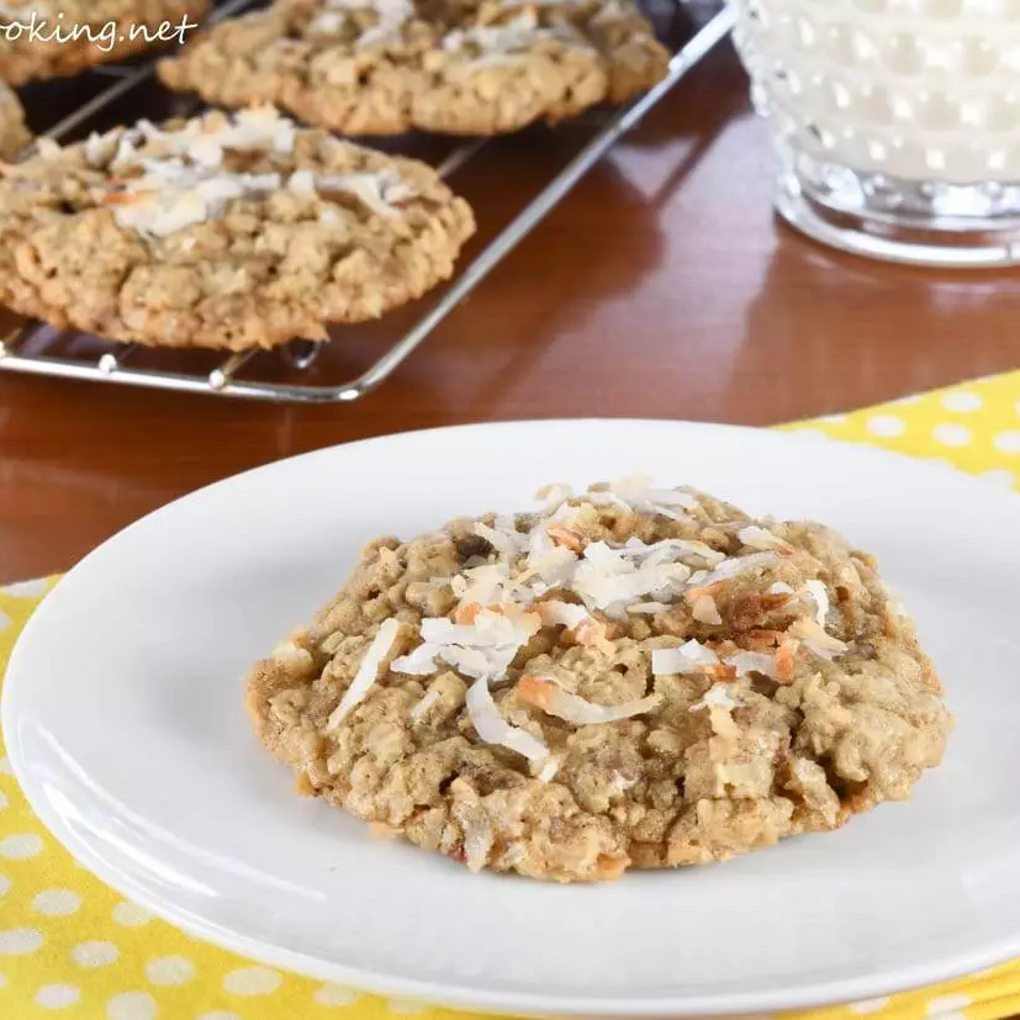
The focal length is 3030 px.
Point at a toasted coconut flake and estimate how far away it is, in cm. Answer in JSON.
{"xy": [470, 644], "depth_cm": 37.6}
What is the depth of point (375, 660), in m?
0.378
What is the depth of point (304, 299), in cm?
49.8
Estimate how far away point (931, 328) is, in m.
0.557
